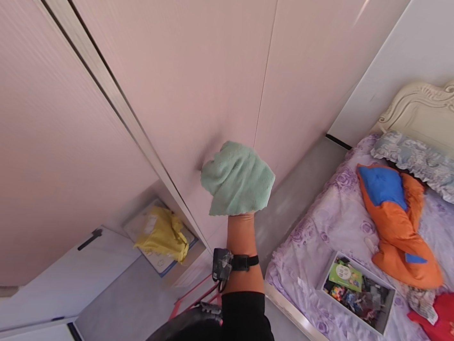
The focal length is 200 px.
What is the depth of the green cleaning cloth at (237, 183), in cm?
54.8
